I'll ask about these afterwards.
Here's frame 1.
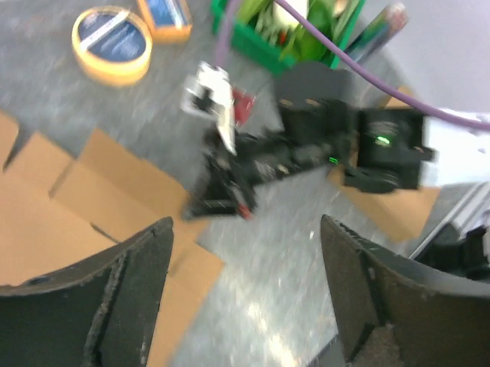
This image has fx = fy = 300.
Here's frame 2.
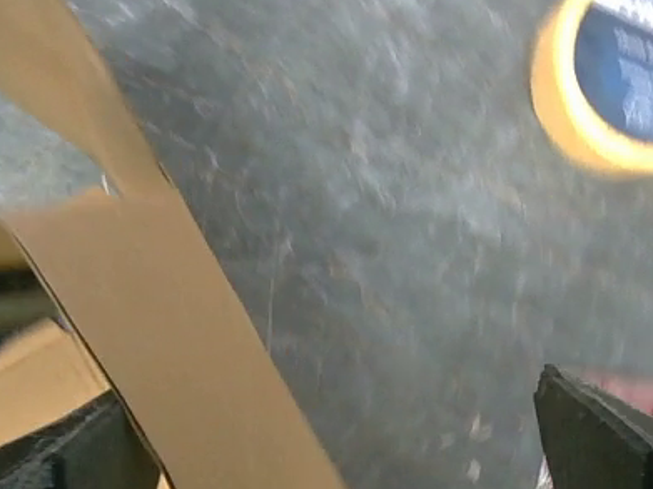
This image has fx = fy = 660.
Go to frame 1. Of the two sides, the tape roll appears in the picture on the left.
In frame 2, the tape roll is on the right.
